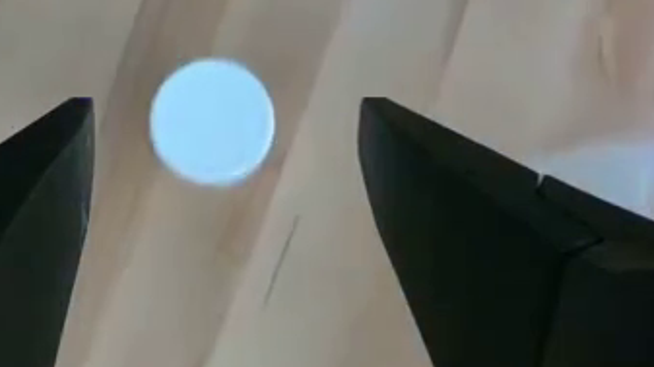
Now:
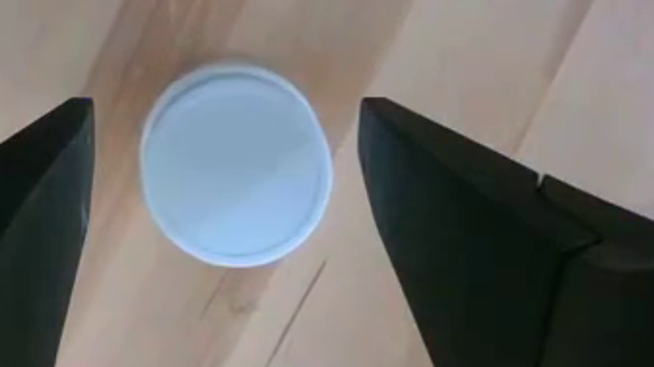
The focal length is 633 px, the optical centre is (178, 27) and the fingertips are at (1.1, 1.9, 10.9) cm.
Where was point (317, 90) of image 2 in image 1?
[276, 81]
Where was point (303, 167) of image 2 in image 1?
[258, 120]
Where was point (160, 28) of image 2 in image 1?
[157, 54]
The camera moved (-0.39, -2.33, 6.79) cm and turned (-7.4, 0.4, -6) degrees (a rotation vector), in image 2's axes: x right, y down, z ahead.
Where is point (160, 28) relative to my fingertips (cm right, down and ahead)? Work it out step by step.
Same point in image 1: (157, 54)
Lens distortion: small
Corrected for the turn = (157, 54) rotated by (7.4, -0.4, 6) degrees = (154, -30)
Disparity in y = -30 - 28 = -58 px
Pixels from centre = -30 - 27 = -57 px
Depth = (focal length * move down - pixels from centre * move ahead) / disparity = (633 * (-2.33) - (-57) * 6.79) / (-58) = (-1474.89 - (-387.03)) / (-58) = -1087.86 / (-58) = 18.8 cm
Right of the camera = (x - centre x) * depth / focal length = (160 - 178) * 18.8 / 633 = -0.5 cm
Down from the camera = (y - centre y) * depth / focal length = (28 - 27) * 18.8 / 633 = 0.0 cm
From the fingertips = (right, down, depth) - fingertips = (-0.5, 0.0, 18.8) - (1.1, 1.9, 10.9) = (-1.6, -1.9, 7.9) cm
If I closed now, would that point be between the fingertips? no
